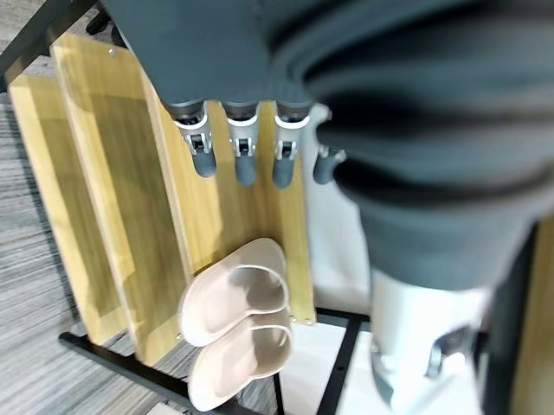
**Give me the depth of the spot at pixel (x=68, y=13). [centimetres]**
About 27.6 centimetres

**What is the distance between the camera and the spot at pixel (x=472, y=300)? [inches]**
About 3.8 inches

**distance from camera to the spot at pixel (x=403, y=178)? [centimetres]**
About 6.4 centimetres

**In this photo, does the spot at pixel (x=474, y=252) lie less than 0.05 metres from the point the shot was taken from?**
No

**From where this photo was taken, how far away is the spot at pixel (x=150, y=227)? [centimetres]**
About 45.7 centimetres

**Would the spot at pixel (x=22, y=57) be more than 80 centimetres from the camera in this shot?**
No

